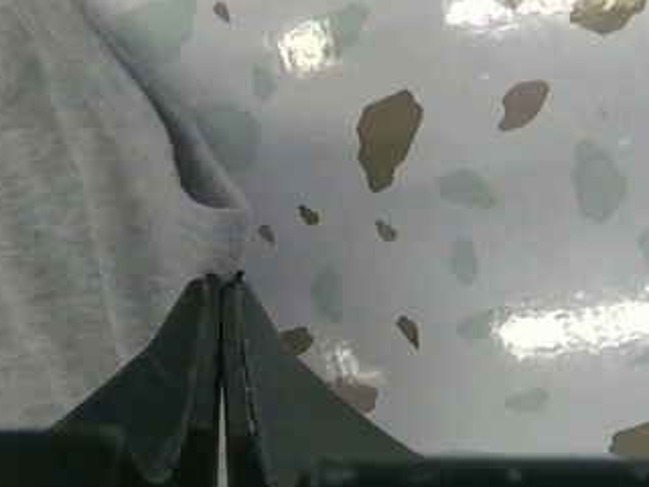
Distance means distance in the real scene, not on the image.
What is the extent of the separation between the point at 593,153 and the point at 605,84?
0.053 feet

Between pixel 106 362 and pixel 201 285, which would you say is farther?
pixel 106 362

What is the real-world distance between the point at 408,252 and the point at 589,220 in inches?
1.70

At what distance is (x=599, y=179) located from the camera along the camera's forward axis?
0.647ft

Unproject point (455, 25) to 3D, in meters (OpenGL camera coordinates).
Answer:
(0.030, 0.051, -0.190)

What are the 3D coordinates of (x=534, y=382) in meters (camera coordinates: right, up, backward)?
(0.052, -0.035, -0.210)

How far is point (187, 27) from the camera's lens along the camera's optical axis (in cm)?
19.4

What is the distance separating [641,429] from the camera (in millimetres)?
211

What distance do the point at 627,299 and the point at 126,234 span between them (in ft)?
0.413

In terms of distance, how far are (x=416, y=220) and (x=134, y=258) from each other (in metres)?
0.073

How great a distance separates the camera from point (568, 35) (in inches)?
7.45

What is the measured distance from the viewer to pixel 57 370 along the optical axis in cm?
21.8

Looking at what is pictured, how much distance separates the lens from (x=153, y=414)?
3.27 inches

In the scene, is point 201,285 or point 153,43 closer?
point 201,285

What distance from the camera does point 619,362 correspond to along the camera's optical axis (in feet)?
0.681

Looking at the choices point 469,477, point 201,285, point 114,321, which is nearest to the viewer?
point 469,477

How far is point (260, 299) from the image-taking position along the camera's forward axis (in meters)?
0.210

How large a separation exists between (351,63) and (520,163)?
47 millimetres

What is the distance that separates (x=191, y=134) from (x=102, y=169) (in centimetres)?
2.6

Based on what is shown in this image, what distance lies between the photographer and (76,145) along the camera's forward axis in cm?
20.2

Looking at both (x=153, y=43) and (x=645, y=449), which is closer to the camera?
(x=645, y=449)

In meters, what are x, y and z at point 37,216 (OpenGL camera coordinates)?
(-0.077, 0.007, -0.208)

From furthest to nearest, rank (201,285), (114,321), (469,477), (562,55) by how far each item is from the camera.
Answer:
(114,321), (562,55), (201,285), (469,477)
